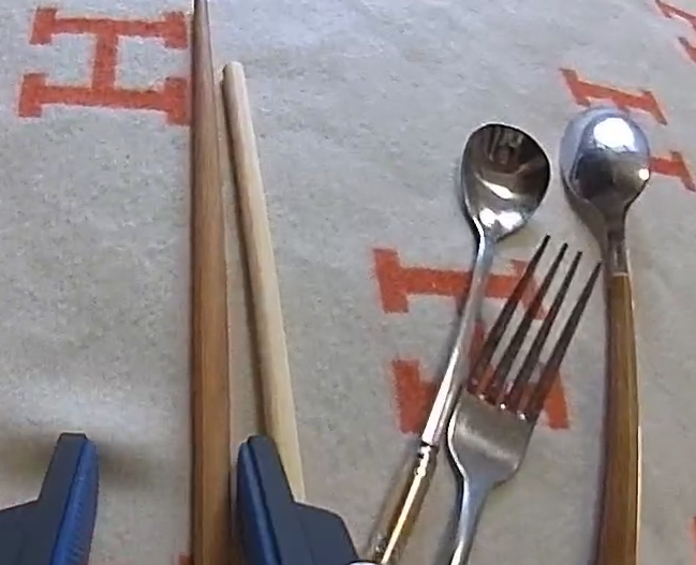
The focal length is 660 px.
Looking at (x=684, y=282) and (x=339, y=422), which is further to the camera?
(x=684, y=282)

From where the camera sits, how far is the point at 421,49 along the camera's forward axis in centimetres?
19.8

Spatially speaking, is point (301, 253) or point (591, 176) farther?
point (591, 176)

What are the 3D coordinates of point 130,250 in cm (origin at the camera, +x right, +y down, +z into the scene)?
(-4.8, -0.7, 14.1)

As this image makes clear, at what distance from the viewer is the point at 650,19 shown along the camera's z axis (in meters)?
0.256

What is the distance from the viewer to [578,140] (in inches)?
7.60

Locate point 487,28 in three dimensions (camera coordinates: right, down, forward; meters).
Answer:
(0.052, -0.085, 0.214)

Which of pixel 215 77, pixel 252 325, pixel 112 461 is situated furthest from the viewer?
pixel 215 77

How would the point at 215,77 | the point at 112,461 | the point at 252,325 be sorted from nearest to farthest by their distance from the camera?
1. the point at 112,461
2. the point at 252,325
3. the point at 215,77

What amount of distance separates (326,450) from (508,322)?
5.7 centimetres

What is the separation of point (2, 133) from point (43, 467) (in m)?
0.085

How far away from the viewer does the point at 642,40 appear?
245 mm

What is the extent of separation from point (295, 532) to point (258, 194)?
8.7 centimetres

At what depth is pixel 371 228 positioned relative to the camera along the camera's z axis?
0.162m

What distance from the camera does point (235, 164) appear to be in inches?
6.26

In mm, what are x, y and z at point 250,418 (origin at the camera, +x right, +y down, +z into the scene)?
(-19, 28, 133)

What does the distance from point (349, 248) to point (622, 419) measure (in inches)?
3.27

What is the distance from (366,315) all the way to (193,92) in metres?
0.074

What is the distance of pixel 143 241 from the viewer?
14.3 centimetres

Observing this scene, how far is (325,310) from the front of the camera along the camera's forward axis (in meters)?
0.149

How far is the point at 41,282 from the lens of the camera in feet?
0.433

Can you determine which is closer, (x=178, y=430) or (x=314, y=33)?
(x=178, y=430)

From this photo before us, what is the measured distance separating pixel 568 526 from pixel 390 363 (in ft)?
0.194
